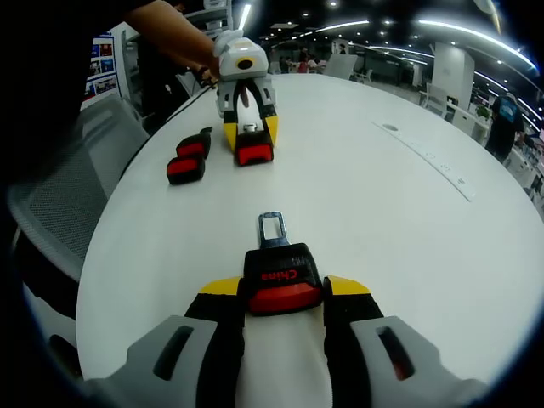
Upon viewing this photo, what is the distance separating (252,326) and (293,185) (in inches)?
6.05

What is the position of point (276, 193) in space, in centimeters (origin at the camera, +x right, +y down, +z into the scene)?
(-0.1, -0.8, 20.0)

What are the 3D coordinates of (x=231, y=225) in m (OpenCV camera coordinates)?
(-0.045, 0.025, 0.170)

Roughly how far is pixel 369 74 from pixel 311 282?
5752 millimetres

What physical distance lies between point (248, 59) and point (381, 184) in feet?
0.813

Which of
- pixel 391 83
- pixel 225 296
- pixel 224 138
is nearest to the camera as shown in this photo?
pixel 225 296

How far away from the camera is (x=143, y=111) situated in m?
1.005

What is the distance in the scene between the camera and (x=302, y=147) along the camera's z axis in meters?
0.275

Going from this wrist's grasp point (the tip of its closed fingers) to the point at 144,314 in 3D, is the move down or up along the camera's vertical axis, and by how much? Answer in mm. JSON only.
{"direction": "down", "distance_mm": 37}

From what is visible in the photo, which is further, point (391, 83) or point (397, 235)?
point (391, 83)

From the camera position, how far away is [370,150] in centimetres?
26.5

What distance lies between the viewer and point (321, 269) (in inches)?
5.21

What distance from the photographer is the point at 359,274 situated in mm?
124

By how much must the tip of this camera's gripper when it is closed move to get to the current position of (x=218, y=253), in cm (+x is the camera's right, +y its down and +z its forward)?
(-5.7, -1.5, 2.2)

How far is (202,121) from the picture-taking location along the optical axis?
0.444 meters

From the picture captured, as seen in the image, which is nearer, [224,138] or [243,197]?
[243,197]

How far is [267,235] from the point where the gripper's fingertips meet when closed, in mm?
48

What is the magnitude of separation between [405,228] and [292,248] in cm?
12.5

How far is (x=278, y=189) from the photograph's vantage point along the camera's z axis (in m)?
0.204

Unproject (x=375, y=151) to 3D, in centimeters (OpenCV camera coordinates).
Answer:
(16.4, -8.2, 26.3)

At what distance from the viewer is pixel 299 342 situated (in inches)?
3.62

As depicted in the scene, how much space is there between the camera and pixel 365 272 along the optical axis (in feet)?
0.411

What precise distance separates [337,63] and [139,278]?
6.276 ft

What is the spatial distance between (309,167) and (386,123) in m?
0.320

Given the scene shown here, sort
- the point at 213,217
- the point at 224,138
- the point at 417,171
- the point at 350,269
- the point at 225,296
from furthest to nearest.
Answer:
1. the point at 224,138
2. the point at 417,171
3. the point at 213,217
4. the point at 350,269
5. the point at 225,296

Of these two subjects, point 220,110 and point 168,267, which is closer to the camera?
point 168,267

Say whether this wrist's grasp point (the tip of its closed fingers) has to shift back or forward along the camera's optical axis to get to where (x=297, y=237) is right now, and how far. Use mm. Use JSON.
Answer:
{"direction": "forward", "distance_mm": 30}
